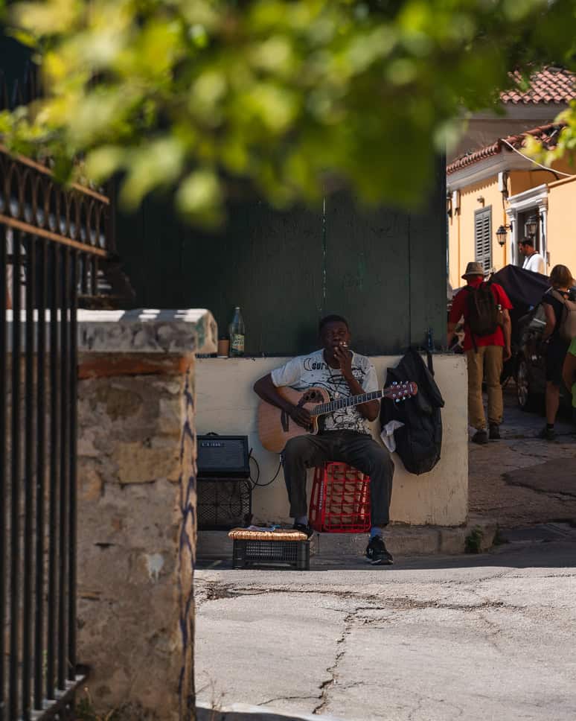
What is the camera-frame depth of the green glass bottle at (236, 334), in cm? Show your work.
Edges: (236, 306), (236, 356)
Physical size across the view ~ 35.9 cm
Size in the image = 356 - 306 = 50 px
Focal length ~ 2310 px
Depth = focal length * physical size / size in the image = 2310 * 35.9 / 50 = 1658.6 cm
